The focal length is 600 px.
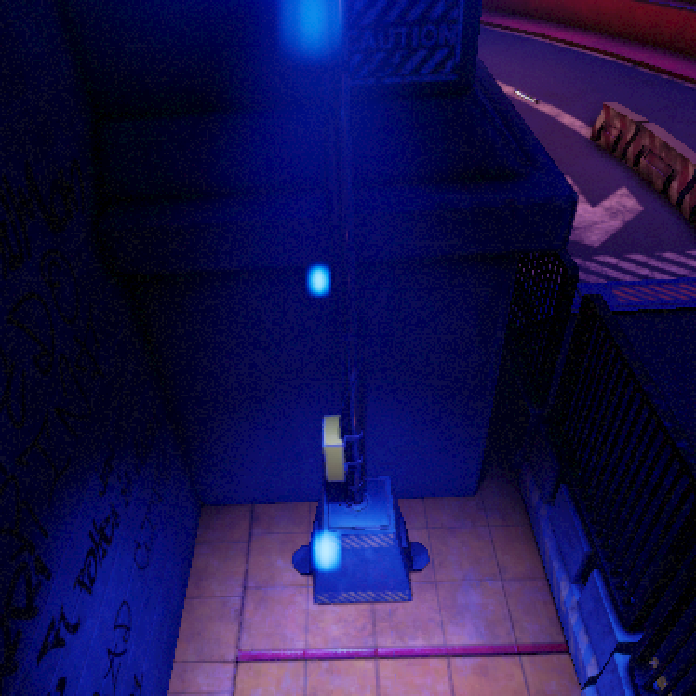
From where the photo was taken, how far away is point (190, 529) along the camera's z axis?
6659mm

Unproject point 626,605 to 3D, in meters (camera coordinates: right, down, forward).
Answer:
(2.34, 2.19, 4.97)

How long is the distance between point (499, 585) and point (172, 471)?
371cm

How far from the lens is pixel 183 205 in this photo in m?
4.69

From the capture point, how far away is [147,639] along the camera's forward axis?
5067mm

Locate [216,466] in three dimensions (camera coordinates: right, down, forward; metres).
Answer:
(-1.54, 1.39, 6.77)

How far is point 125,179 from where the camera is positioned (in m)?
4.77

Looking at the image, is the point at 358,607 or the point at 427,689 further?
the point at 358,607

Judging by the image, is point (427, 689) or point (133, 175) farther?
point (427, 689)

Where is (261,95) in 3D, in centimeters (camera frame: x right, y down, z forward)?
(-68, -193, 476)

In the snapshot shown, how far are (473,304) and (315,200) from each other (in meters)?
1.77

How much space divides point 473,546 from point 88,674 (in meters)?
4.27

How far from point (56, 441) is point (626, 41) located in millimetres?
25574

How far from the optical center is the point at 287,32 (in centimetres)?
451

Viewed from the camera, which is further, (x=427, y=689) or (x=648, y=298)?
(x=648, y=298)

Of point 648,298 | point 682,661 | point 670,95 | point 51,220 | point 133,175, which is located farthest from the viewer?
point 670,95

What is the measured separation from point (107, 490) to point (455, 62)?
4.18m

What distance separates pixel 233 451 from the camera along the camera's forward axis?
662 centimetres

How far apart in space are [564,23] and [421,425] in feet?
81.8

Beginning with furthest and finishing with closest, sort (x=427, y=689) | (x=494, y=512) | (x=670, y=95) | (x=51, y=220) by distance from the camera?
1. (x=670, y=95)
2. (x=494, y=512)
3. (x=427, y=689)
4. (x=51, y=220)

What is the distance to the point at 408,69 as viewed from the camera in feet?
15.4

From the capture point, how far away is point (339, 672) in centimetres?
560

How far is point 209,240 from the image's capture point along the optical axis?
4.70m
